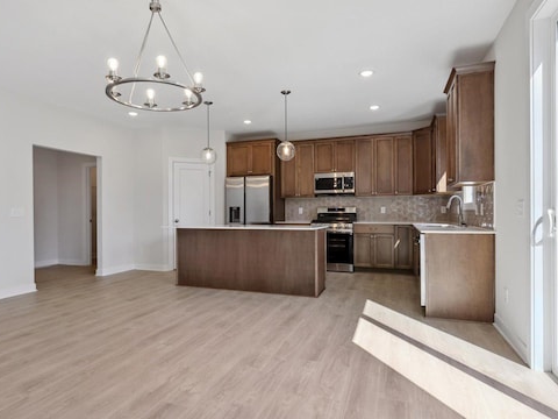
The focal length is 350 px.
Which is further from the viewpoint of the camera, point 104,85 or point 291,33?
point 104,85

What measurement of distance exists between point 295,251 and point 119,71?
2979 millimetres

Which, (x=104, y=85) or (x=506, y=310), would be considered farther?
(x=104, y=85)

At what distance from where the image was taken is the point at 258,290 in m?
4.64

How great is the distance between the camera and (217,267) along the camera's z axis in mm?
4848

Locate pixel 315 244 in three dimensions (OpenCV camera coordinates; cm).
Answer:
(45, 45, 439)

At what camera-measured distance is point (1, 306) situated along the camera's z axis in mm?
3893

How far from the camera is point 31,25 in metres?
2.85

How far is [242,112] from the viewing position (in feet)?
18.5

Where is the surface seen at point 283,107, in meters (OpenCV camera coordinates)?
(0.05, -1.59, 5.41)

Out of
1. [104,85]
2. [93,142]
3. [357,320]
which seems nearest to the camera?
[357,320]

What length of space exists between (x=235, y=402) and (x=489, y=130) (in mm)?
3150

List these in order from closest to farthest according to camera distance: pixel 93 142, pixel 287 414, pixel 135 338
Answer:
pixel 287 414
pixel 135 338
pixel 93 142

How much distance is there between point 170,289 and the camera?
4.81 m

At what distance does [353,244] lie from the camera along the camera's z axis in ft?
20.7

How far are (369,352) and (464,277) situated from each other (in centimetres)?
144

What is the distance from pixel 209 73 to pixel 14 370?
336cm

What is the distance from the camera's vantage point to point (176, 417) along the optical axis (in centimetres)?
178

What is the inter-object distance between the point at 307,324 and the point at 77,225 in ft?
19.9

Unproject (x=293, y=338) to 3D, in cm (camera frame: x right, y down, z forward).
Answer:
(12, 110, 296)

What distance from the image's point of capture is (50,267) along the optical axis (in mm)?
6902

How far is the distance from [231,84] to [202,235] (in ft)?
6.89

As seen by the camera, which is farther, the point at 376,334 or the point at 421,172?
the point at 421,172
